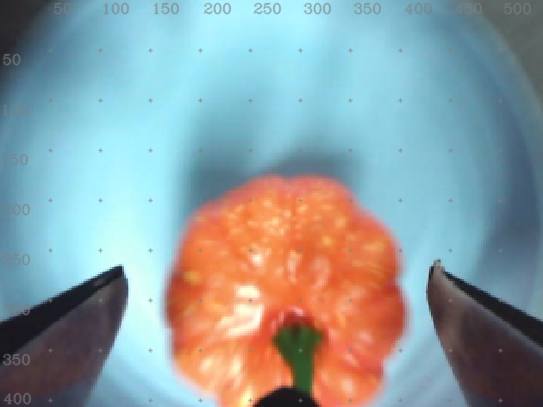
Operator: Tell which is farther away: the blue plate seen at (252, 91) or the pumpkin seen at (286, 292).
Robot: the blue plate
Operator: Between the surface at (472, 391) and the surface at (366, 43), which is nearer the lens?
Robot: the surface at (472, 391)
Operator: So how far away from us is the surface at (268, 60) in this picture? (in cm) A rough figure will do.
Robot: 18 centimeters
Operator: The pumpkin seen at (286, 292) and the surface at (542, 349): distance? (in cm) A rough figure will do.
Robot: 7 centimeters
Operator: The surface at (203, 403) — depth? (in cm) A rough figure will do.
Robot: 18 centimeters
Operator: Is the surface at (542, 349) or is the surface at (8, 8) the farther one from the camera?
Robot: the surface at (8, 8)
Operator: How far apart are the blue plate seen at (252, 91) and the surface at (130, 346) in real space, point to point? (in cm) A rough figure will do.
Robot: 12 centimeters
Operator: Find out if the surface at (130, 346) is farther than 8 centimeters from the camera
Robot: yep
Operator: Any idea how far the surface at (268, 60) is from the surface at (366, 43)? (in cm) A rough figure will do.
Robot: 4 centimeters
